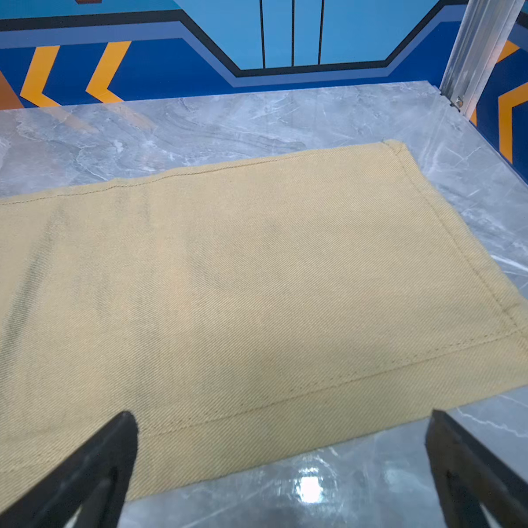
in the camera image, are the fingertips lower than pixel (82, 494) no
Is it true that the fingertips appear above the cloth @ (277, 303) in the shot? no
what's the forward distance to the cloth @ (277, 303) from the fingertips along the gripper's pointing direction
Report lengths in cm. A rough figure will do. 10cm
